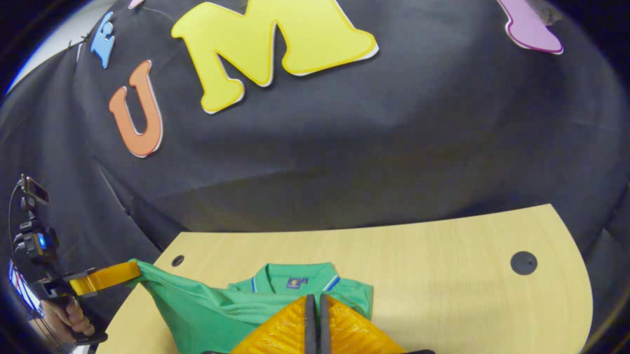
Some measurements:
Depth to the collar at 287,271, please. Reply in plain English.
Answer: Relative to the camera, the collar at 287,271 sits at a depth of 40.3 cm.
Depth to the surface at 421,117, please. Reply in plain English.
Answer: Relative to the camera, the surface at 421,117 sits at a depth of 29.4 cm.
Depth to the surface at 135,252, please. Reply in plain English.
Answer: Relative to the camera, the surface at 135,252 sits at a depth of 63.6 cm.
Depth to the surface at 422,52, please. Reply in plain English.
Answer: Relative to the camera, the surface at 422,52 sits at a depth of 24.0 cm.
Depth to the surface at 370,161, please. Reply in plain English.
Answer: Relative to the camera, the surface at 370,161 sits at a depth of 36.4 cm.
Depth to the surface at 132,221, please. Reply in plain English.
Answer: Relative to the camera, the surface at 132,221 sits at a depth of 70.0 cm.
